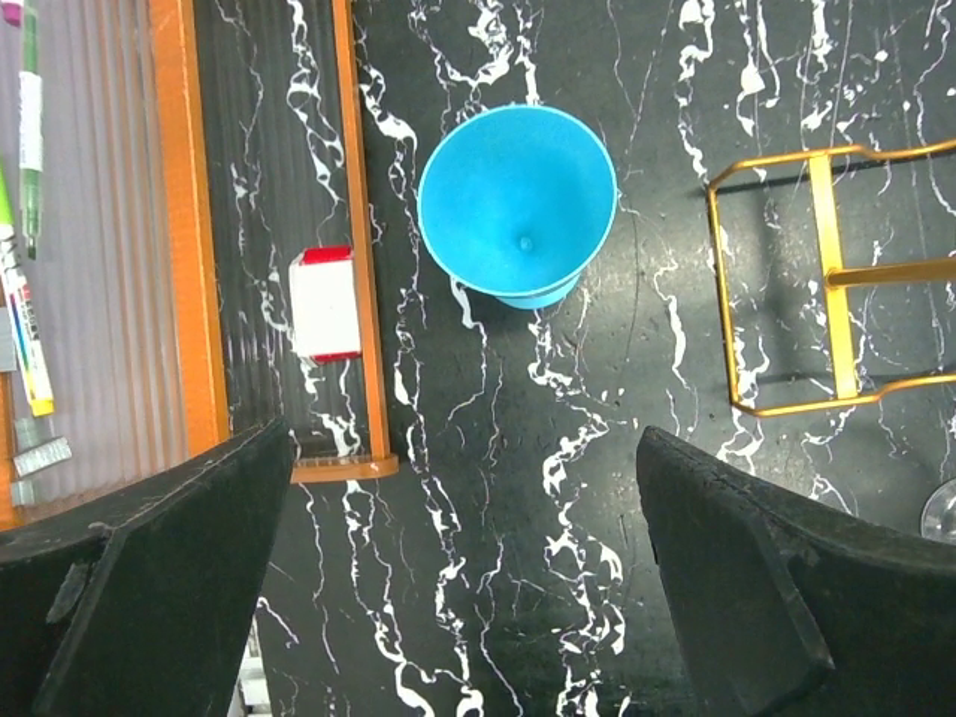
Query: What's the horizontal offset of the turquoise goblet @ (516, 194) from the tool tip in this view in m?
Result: 0.028 to the right
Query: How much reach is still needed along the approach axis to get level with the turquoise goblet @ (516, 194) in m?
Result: 0.201
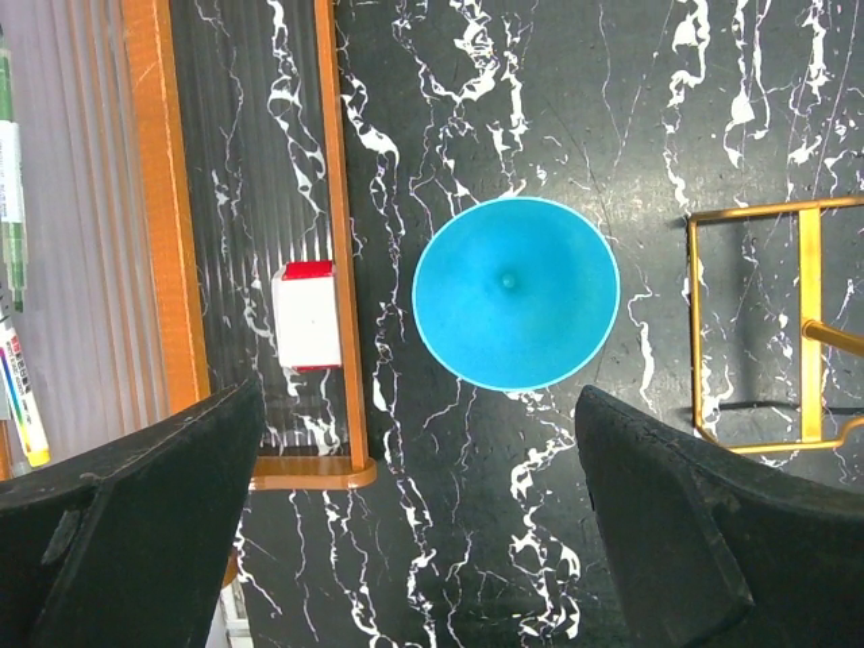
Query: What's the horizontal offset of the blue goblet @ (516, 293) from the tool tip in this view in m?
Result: 0.058 to the right
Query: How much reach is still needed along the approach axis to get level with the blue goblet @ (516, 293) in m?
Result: 0.144
